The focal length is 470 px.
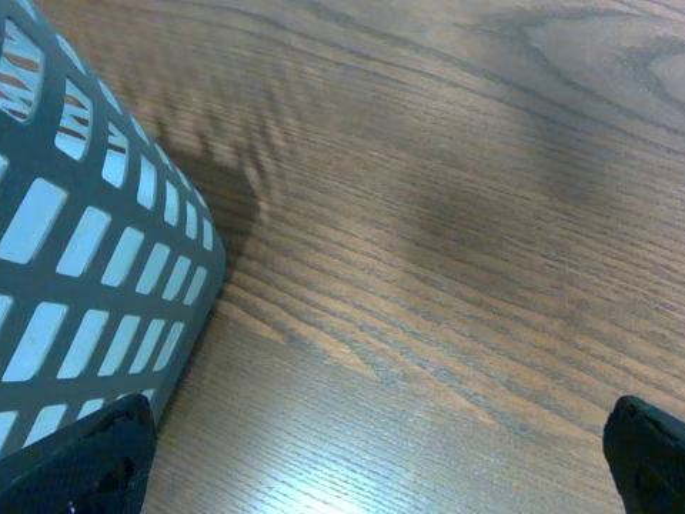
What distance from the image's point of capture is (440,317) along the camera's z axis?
0.28 metres

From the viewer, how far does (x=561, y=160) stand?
287 millimetres

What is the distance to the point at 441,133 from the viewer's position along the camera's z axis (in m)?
0.31

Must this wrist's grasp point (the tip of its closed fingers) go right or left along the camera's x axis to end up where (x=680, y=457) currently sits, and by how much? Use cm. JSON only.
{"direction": "right", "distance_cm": 4.7}

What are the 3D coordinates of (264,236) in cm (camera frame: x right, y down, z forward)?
(-5.1, -1.4, 31.2)

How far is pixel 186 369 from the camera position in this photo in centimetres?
30.0

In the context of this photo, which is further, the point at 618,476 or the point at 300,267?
the point at 300,267

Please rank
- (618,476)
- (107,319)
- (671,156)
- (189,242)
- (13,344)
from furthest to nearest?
(671,156)
(189,242)
(107,319)
(13,344)
(618,476)

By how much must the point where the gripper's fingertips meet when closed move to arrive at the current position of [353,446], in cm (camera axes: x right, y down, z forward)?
(0.0, 7.6, 17.4)

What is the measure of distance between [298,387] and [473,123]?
204 mm

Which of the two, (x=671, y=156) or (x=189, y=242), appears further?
(x=671, y=156)

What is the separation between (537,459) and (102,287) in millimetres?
232

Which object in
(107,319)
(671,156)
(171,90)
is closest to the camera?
(107,319)

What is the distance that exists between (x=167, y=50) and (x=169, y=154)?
90 mm

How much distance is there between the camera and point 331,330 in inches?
11.32

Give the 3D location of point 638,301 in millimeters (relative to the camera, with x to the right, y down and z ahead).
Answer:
(174, 26, 257)

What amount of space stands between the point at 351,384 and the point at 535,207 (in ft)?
0.52

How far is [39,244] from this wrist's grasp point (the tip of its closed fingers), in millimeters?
115

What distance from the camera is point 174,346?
0.842ft

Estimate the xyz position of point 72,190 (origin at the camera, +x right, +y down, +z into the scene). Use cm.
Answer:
(-8.3, -2.1, 15.0)

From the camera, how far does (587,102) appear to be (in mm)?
293

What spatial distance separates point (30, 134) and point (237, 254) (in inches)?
7.28

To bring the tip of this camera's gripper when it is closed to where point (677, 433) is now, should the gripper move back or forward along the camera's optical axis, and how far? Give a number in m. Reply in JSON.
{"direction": "back", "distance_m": 0.024}

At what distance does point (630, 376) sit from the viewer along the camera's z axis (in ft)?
0.82

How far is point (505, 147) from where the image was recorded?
29.6 cm

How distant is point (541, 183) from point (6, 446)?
11.39 inches

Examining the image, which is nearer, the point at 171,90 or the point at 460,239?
the point at 460,239
